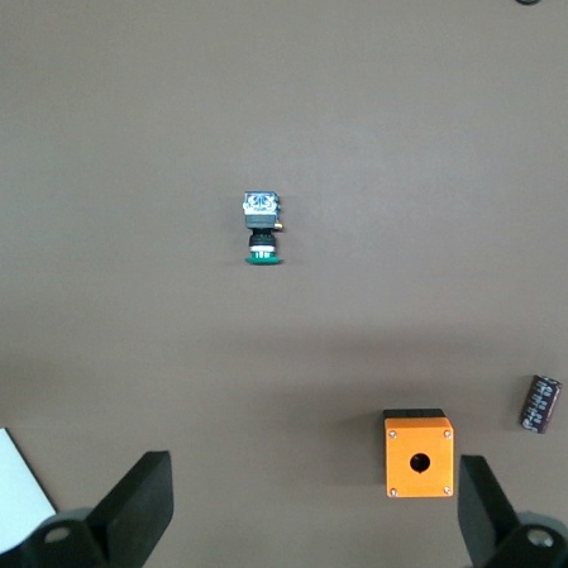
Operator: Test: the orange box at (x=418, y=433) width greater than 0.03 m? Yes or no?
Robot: Yes
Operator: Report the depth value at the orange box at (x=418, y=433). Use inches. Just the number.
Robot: 20.7
